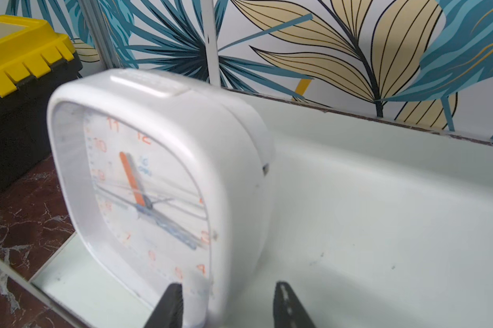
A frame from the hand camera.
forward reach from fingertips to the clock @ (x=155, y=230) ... 21 mm
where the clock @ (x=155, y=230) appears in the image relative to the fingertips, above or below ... Above
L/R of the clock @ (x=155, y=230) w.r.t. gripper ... Left
